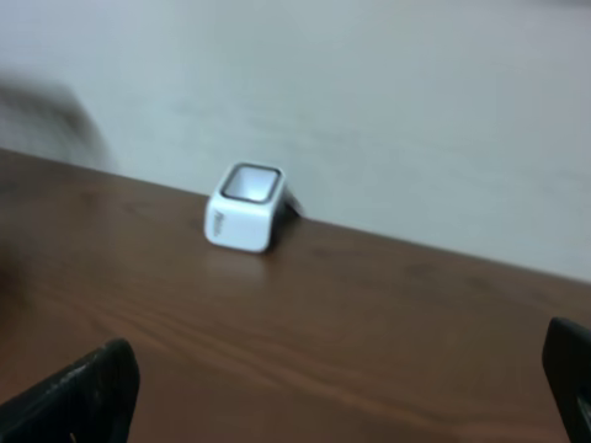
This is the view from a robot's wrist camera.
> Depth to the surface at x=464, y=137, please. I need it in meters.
0.509 meters.
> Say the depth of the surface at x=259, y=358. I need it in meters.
0.370 meters.
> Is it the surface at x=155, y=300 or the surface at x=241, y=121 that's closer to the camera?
The surface at x=155, y=300.
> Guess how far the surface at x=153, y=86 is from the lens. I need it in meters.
0.646 meters.
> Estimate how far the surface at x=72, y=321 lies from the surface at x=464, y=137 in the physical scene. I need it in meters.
0.493 meters.
